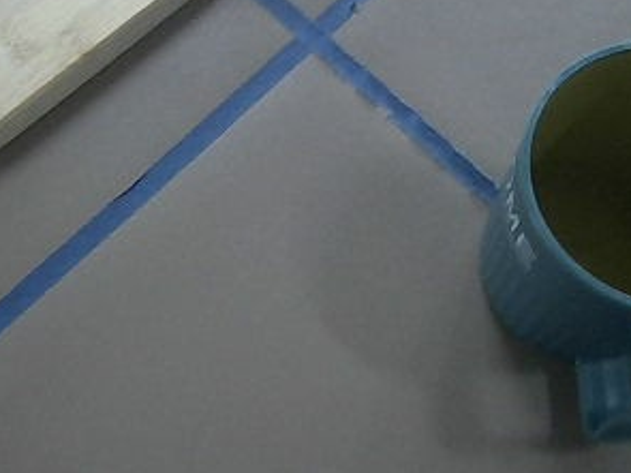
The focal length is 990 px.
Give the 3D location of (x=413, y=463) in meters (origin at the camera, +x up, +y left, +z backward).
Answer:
(-0.080, -0.035, -0.356)

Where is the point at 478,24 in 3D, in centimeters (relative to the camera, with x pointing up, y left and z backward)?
(8.8, -6.7, -41.1)

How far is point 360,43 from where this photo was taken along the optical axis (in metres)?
0.41

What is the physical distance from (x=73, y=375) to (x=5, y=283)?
45 mm

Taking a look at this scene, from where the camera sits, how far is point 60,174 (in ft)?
1.28

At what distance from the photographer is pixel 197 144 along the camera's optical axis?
1.294 feet

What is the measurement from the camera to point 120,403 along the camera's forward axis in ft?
1.19

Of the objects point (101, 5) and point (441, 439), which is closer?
point (441, 439)

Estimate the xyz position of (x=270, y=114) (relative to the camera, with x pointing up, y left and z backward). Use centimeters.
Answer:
(4.9, 1.8, -39.8)

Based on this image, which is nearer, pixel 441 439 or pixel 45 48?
pixel 441 439

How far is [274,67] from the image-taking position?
0.41 meters

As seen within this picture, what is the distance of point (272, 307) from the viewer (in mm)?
374

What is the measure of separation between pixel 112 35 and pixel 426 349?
17.4 centimetres

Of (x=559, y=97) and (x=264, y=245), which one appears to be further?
(x=264, y=245)

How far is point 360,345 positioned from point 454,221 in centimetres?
6.1

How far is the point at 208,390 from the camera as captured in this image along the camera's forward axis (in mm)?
364

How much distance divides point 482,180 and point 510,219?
7.7 centimetres

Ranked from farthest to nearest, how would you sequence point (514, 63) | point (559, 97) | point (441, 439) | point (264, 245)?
point (514, 63)
point (264, 245)
point (441, 439)
point (559, 97)

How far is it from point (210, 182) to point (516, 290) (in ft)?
0.42

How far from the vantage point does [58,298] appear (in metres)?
0.37

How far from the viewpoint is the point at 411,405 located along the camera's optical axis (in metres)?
0.36

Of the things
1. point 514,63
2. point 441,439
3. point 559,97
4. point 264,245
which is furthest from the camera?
point 514,63

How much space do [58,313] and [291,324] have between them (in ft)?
0.29
